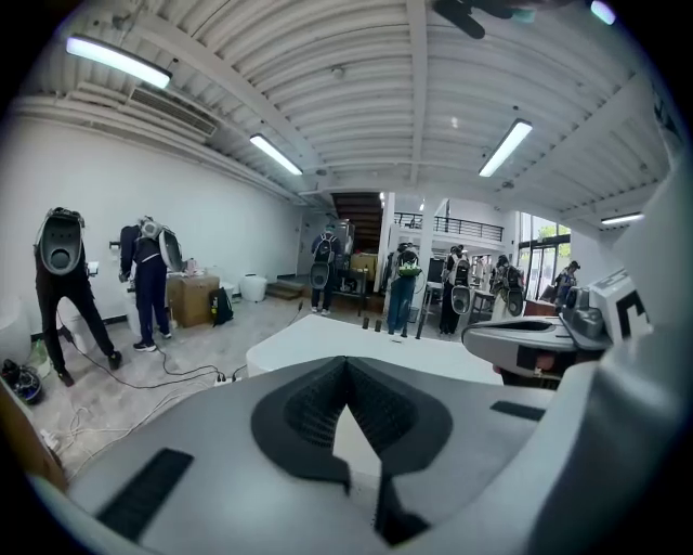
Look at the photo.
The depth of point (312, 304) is 2956 mm.
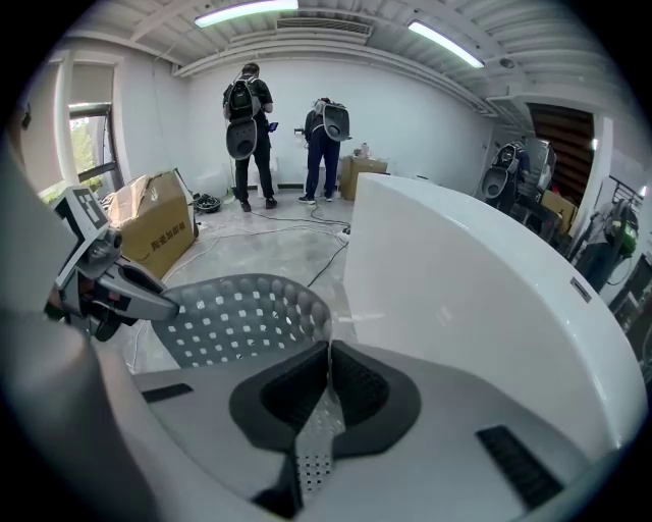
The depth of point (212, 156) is 2040 mm.
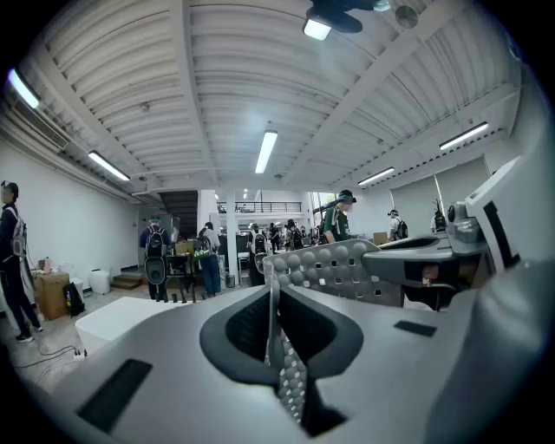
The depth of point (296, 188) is 3919 mm.
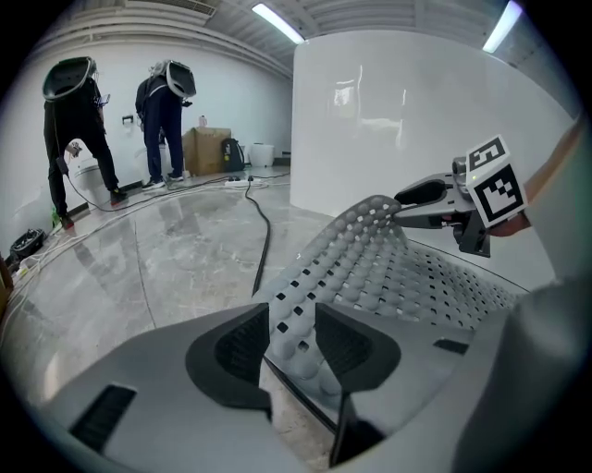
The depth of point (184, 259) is 220 mm.
